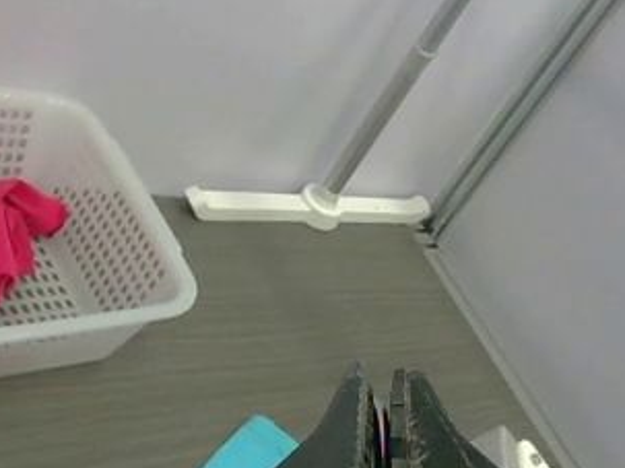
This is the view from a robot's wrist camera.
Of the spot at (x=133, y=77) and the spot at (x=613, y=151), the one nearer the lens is the spot at (x=133, y=77).
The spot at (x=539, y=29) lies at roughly 0.982 m from the camera.
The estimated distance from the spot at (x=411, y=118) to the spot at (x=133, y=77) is 0.362 m.
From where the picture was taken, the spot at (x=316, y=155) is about 0.979 m away.
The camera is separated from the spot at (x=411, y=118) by 1.009 m.
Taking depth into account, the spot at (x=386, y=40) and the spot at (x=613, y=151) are 0.311 m apart.
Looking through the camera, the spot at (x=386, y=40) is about 0.890 m away.
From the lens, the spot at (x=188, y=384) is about 0.727 m away.
